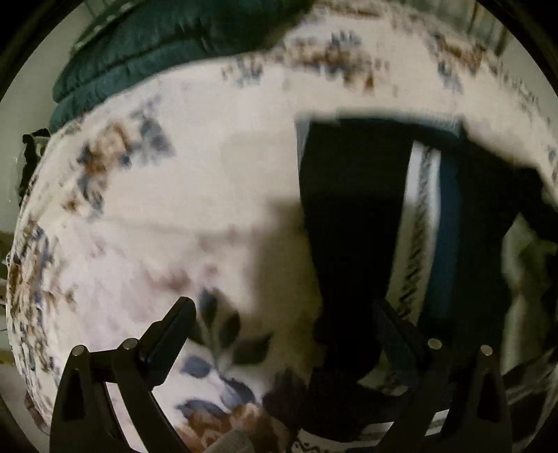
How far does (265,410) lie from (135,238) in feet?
0.517

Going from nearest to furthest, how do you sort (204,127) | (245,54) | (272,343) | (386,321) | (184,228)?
(386,321) → (272,343) → (184,228) → (204,127) → (245,54)

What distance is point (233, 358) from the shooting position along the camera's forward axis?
11.3 cm

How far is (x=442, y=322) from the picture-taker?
0.302ft

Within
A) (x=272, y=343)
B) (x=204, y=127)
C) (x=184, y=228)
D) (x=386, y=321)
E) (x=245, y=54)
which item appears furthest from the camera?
(x=245, y=54)

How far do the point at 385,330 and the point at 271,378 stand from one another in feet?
0.239

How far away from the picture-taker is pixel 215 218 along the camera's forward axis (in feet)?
0.461

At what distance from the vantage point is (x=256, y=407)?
0.331 feet

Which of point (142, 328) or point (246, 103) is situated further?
point (246, 103)

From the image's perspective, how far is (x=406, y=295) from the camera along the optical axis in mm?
105

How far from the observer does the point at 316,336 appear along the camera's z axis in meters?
0.114

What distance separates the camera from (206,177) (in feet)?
0.496

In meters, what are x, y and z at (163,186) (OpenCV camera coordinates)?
(-0.099, -0.040, 0.152)

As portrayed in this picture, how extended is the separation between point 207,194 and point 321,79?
0.171 meters

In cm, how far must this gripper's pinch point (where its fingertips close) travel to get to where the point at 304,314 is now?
2.1

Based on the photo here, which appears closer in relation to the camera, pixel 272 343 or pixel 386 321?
pixel 386 321

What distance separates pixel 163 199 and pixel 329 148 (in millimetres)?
134

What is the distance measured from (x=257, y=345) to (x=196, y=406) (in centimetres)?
7.0

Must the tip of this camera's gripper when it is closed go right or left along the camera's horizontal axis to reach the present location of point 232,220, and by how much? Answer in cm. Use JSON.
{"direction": "left", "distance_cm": 3.3}

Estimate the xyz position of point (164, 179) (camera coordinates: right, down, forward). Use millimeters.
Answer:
(-99, -46, 154)

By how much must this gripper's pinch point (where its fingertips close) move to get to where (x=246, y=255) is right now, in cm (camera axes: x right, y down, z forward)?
(-2.3, -2.2, 0.1)

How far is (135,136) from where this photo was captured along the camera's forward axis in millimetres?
180

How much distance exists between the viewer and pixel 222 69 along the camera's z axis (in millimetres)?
203

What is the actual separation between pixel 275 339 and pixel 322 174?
4.37 inches

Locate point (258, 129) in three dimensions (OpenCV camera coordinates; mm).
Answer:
(-20, -89, 162)

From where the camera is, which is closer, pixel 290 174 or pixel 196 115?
pixel 290 174

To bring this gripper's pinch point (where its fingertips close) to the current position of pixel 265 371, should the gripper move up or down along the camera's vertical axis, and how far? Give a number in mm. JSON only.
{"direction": "down", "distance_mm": 48}
